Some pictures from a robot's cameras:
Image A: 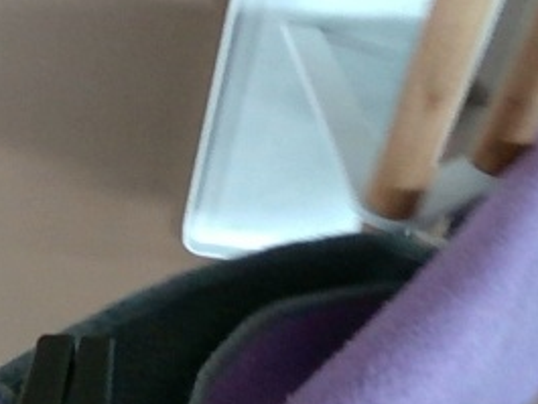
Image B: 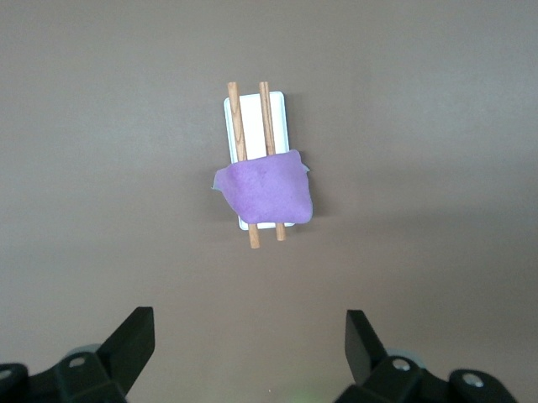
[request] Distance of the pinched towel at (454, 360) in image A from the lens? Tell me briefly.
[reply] I'd say 0.184 m.
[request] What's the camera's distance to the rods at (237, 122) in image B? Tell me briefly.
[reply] Close to 0.456 m.
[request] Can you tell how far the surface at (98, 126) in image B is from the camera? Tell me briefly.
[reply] 0.597 m from the camera.
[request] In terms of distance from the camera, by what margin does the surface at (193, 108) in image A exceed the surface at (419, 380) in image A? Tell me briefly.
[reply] My estimate is 0.175 m.
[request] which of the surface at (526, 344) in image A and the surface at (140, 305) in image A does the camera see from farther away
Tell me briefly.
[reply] It's the surface at (526, 344) in image A.
